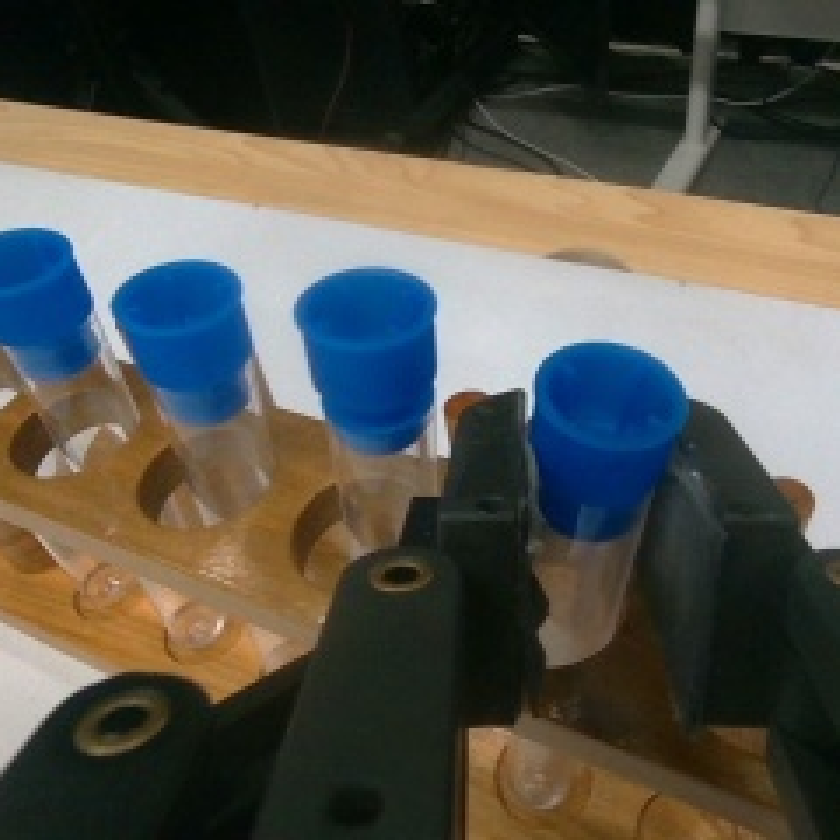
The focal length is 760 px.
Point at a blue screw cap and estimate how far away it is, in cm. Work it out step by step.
Location: (180, 306)
Endpoints: (169, 263), (201, 421)
Apparent size = sqrt((201 - 169)**2 + (421 - 263)**2) = 161 px
Real size ~ 2.2 cm
Distance from the camera = focal length * real size / apparent size = 760 * 2.2 / 161 = 10.4 cm
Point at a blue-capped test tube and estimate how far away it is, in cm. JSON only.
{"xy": [19, 278], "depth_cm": 11.0}
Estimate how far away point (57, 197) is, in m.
0.375
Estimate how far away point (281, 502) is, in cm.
12.0
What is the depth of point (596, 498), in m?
0.080
